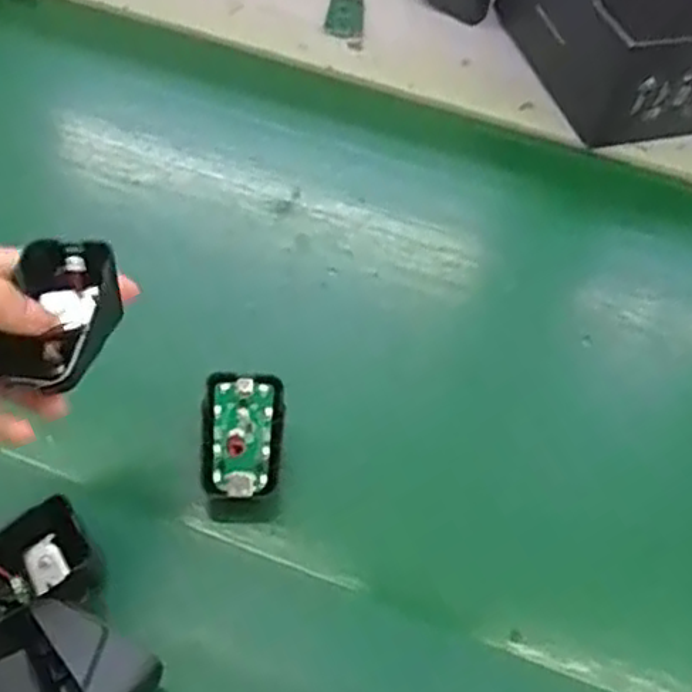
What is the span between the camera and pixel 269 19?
74.8 centimetres

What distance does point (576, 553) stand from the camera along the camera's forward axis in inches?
28.65

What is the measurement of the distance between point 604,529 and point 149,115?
533 millimetres

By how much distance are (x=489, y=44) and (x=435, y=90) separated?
83 millimetres

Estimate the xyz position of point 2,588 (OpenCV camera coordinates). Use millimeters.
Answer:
(-172, 122, 418)

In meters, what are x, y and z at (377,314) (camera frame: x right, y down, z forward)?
(0.020, -0.020, 0.577)

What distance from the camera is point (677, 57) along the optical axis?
635mm

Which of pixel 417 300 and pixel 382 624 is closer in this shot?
pixel 382 624

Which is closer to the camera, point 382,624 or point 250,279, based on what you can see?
point 382,624

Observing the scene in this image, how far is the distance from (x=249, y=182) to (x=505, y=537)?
35.6cm

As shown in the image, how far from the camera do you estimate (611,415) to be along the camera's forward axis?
0.729 m

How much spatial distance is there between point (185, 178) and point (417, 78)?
0.736 ft

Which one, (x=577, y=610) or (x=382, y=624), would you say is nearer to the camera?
(x=382, y=624)

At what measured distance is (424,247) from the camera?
605 mm

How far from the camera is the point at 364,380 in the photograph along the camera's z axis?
1.898ft

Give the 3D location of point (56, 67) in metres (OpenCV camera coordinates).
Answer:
(-0.263, -0.252, 0.787)

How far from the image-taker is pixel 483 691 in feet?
1.442

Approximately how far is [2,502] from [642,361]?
509 mm

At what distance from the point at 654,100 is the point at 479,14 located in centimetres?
19.5

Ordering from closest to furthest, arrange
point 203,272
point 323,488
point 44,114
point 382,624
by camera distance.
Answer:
point 382,624, point 323,488, point 203,272, point 44,114

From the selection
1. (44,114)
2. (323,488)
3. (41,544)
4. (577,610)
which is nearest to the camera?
(41,544)

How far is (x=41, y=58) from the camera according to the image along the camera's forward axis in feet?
2.580

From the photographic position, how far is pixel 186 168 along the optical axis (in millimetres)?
624
